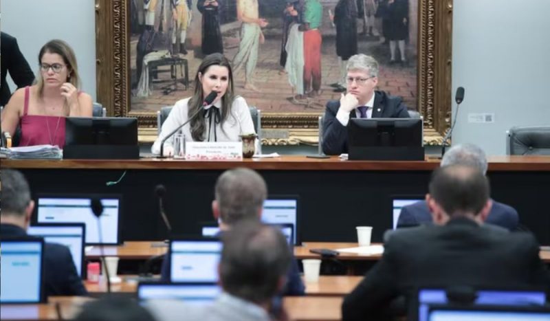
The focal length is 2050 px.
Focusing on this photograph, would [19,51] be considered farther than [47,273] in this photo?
Yes

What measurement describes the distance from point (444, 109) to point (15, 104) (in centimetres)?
556

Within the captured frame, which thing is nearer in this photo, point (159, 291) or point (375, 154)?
point (159, 291)

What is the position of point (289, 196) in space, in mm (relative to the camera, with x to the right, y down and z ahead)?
(81, 199, 11180)

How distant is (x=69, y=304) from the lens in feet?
23.7

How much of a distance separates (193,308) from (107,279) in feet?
11.7

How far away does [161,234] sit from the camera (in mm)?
13133

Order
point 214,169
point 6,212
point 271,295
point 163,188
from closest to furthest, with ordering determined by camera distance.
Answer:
point 271,295 → point 6,212 → point 163,188 → point 214,169

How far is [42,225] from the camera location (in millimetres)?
9484

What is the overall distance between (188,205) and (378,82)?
6.31 meters

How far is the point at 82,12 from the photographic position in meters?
19.5

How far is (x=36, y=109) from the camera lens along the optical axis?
15.0 metres

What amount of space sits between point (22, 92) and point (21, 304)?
25.4ft

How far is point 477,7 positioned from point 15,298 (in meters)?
12.5

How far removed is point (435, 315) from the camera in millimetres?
5711

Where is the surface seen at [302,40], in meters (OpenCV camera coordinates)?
(0.26, -1.14, 19.41)

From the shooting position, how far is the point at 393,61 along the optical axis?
19.4 meters

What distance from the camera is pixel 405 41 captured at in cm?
1939

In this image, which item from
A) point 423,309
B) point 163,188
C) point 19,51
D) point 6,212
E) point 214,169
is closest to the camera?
point 423,309

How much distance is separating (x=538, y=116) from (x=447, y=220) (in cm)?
1218

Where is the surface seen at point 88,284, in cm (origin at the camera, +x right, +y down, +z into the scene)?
(-85, 57, 938)

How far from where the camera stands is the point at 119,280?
934 centimetres

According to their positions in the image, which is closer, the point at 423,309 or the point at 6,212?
the point at 423,309
